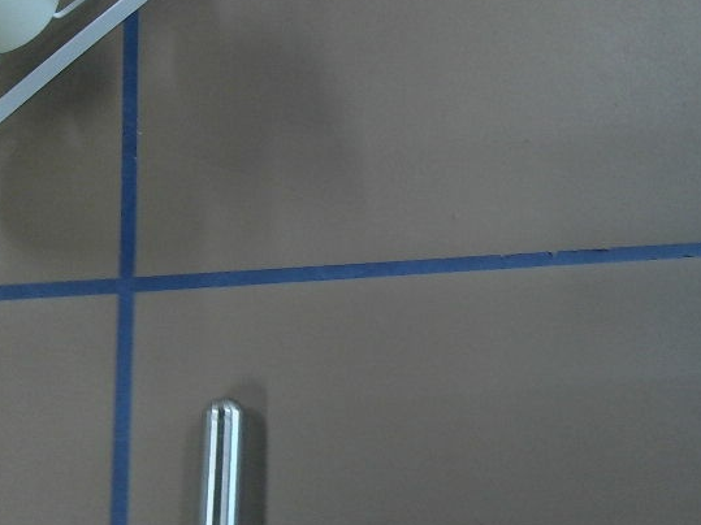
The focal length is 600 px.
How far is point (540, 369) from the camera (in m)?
0.370
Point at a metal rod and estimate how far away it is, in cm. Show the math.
Position in the image: (223, 432)
Edges: (200, 506), (236, 507)
Size in the image = sqrt((236 - 200)^2 + (507 - 506)^2) = 36 px
Real size ≈ 2.0 cm
Distance from the camera = focal length * real size / size in the image = 600 * 2.0 / 36 = 33.3 cm
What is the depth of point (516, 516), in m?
0.352
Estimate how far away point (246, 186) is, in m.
0.384
